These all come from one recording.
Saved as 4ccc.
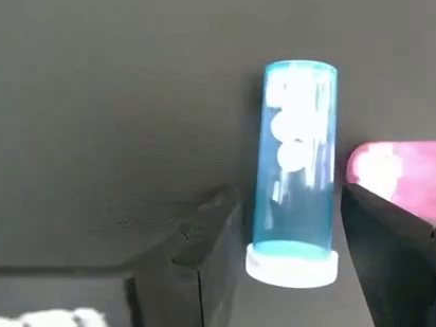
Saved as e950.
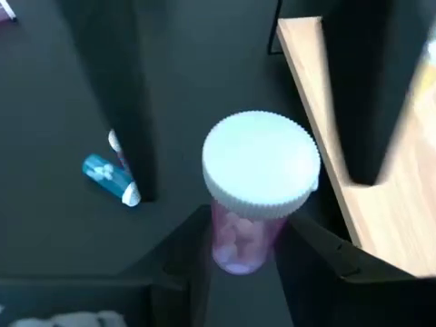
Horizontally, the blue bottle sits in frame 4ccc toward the right.
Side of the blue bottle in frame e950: left.
